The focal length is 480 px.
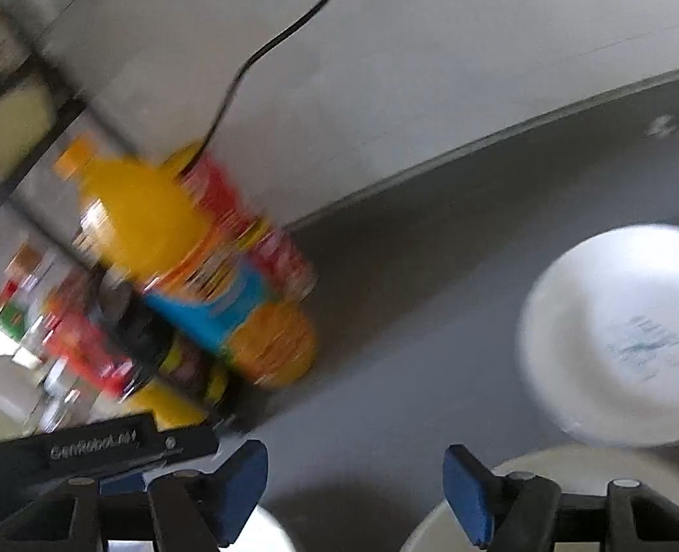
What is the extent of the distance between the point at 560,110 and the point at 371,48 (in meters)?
0.200

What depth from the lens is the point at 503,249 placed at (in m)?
0.428

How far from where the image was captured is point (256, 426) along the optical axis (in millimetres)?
447

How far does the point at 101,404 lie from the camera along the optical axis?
0.485m

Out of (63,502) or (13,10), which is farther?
(13,10)

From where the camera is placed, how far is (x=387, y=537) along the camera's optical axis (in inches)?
12.15

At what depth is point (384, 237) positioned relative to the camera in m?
0.527

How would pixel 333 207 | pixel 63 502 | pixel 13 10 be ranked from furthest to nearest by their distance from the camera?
pixel 333 207 > pixel 13 10 > pixel 63 502

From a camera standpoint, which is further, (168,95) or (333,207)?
(333,207)

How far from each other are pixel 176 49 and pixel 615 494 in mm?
466

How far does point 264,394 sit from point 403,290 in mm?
171

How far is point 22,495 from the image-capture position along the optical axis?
14.8 cm

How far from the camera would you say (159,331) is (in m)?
0.423

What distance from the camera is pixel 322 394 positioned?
1.409 ft

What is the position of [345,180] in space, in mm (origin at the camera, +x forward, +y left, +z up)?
(513, -7, 103)

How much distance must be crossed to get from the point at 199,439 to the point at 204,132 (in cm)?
34.1

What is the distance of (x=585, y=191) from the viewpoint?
419mm

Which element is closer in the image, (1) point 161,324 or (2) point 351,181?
(1) point 161,324

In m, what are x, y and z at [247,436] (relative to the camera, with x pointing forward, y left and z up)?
(0.445, 0.091, -0.155)

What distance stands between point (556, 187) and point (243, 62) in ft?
1.068

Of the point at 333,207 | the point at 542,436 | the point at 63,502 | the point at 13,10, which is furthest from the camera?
the point at 333,207

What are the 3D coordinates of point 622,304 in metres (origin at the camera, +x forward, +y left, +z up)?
(0.320, -0.213, -0.016)

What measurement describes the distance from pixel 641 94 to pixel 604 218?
156 millimetres
